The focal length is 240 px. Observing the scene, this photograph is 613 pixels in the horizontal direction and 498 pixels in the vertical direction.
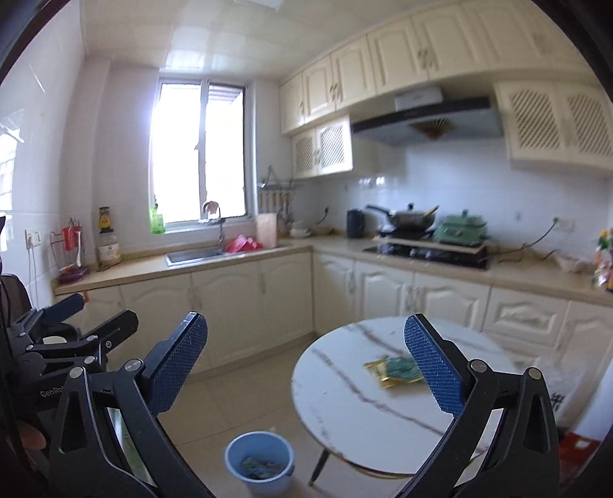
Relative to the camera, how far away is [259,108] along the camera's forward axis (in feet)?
6.509

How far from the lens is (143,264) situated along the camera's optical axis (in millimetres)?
1246

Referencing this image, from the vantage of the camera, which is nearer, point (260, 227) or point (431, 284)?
point (431, 284)

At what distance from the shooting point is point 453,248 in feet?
3.293

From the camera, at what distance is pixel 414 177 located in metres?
1.559

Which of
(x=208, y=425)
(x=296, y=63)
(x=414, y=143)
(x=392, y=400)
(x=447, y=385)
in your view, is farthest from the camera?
(x=296, y=63)

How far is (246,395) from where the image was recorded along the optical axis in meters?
1.235

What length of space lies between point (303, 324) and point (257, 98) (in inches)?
83.71

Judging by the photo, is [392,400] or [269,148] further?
[269,148]

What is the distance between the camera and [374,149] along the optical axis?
5.722 ft

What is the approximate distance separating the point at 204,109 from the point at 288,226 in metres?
1.420

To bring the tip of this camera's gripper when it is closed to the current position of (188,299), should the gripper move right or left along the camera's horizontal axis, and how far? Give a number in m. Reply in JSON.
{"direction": "left", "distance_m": 0.670}

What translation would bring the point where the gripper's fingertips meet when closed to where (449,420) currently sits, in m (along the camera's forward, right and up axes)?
(0.161, 0.276, -0.296)

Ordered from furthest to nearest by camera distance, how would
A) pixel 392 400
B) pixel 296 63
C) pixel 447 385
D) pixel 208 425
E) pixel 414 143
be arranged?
pixel 296 63
pixel 414 143
pixel 208 425
pixel 392 400
pixel 447 385

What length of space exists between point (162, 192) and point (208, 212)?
0.489 meters

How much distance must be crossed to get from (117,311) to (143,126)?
4.710 feet

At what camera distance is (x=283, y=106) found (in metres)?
2.060

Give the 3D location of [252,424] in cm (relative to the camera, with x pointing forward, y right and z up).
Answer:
(100.1, -28.0, -97.8)

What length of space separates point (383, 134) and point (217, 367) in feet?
6.224

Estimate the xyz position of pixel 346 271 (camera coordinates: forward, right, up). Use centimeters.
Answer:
(150.4, 27.9, -16.2)

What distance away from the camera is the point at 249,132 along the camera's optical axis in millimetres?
2059

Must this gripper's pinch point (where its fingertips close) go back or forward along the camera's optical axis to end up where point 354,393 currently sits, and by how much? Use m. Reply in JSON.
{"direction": "forward", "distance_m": 0.294}

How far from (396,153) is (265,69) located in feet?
4.774

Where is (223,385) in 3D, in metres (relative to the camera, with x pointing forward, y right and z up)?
(1.305, -0.532, -0.925)

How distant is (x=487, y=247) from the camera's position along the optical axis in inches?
46.26

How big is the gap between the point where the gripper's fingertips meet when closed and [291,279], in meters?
1.570

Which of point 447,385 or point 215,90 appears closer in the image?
point 447,385
